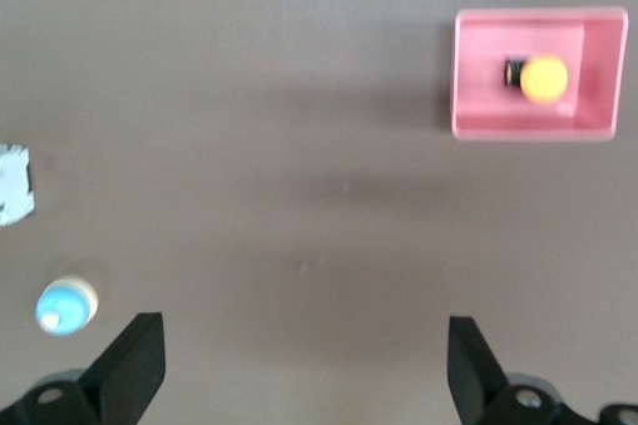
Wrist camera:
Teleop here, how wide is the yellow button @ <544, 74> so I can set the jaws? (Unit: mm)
38 millimeters
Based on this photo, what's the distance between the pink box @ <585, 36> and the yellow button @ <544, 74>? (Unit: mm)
103 millimeters
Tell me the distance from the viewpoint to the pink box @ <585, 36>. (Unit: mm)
472 millimeters
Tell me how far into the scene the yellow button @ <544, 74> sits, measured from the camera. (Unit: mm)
409 millimeters
